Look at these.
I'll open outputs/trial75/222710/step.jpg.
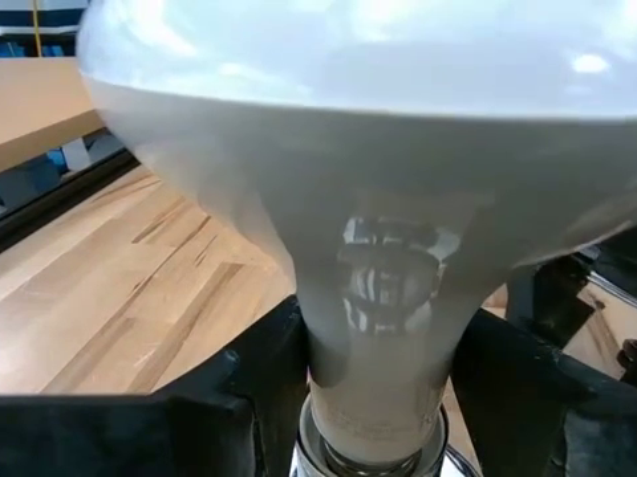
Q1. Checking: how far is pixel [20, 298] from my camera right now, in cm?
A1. About 33.4 cm.

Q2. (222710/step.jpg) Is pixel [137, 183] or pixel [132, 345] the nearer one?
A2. Pixel [132, 345].

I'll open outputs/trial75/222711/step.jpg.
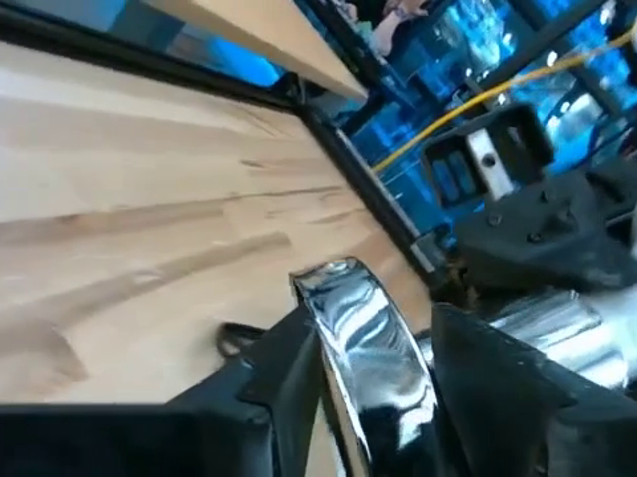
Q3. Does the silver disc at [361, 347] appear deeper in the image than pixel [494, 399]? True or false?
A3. True.

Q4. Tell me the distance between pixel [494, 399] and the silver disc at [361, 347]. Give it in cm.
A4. About 3.1 cm.

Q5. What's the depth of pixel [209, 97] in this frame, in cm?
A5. About 49.4 cm.

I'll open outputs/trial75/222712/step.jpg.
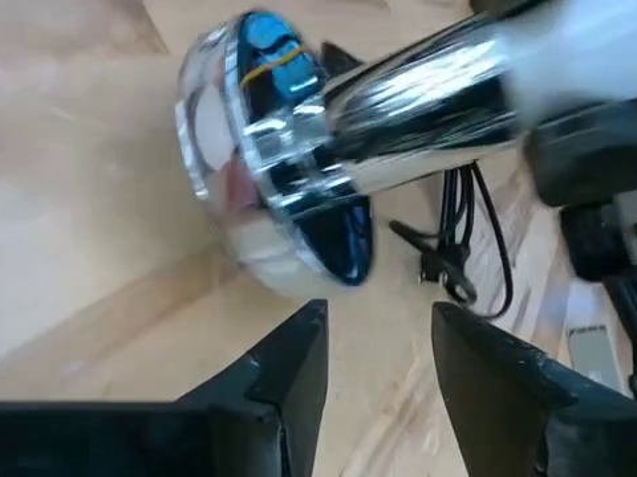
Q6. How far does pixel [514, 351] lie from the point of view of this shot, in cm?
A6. About 7.2 cm.

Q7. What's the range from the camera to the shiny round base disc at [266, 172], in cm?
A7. About 11.3 cm.

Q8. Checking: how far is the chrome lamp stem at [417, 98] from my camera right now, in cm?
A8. About 10.7 cm.

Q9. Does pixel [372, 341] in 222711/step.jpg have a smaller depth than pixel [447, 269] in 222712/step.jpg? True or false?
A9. True.

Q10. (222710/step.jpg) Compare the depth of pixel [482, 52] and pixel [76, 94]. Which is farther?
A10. Pixel [76, 94].

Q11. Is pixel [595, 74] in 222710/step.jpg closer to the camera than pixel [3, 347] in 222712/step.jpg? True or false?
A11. True.

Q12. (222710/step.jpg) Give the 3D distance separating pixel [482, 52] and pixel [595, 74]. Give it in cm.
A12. About 1.2 cm.

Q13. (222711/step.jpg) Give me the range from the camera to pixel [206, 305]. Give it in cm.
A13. About 28.4 cm.

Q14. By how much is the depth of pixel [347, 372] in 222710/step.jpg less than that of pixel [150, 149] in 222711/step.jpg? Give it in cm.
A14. 26.4 cm.

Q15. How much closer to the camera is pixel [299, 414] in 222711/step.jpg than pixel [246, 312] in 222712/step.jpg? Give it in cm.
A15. 8.6 cm.

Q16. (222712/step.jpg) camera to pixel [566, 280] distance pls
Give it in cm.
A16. About 46.8 cm.

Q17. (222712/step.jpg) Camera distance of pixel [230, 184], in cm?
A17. About 11.7 cm.

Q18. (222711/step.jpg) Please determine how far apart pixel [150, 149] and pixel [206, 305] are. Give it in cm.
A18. About 14.6 cm.

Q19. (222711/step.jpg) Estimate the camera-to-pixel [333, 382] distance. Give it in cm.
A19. About 9.1 cm.

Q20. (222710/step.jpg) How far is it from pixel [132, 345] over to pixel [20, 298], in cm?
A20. About 12.0 cm.

